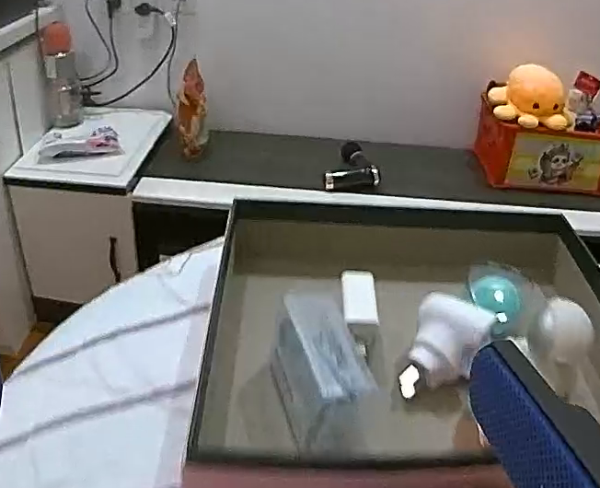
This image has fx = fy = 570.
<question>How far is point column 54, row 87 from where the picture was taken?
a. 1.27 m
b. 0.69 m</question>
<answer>a.</answer>
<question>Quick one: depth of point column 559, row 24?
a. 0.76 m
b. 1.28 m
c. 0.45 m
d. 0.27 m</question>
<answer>b.</answer>
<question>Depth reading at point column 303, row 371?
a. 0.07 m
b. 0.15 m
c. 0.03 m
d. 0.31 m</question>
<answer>d.</answer>
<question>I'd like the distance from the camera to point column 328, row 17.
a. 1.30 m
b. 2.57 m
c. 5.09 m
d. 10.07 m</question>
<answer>a.</answer>
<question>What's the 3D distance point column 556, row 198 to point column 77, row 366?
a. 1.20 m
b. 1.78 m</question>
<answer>a.</answer>
